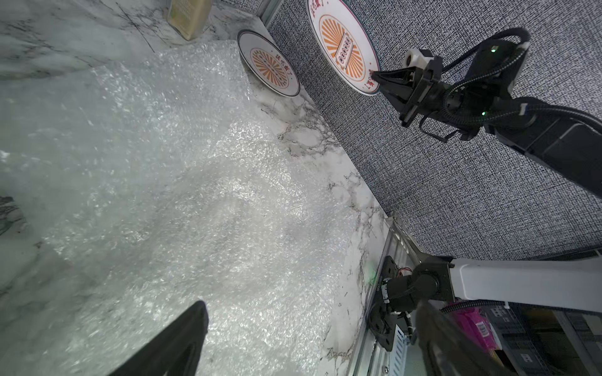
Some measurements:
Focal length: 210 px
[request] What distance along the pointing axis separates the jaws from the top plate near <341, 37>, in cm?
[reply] 36.1 cm
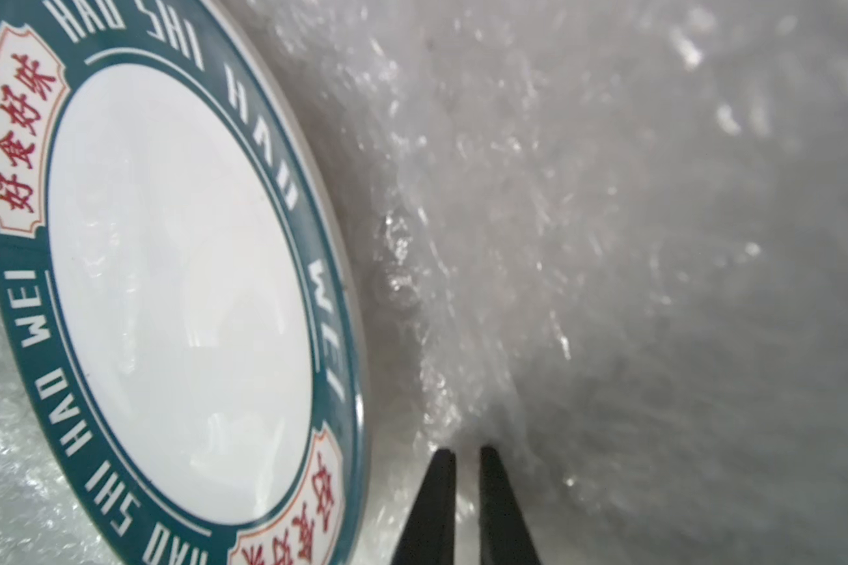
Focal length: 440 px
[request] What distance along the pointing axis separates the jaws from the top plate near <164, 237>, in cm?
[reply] 5.5 cm
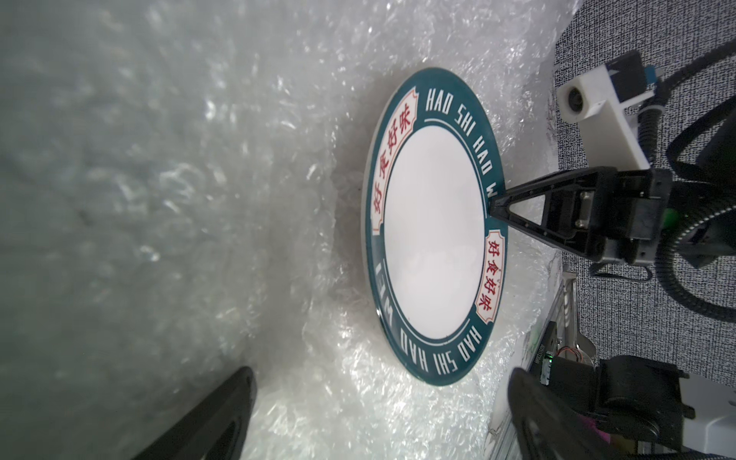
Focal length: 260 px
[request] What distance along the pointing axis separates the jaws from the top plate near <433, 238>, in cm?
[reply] 8.6 cm
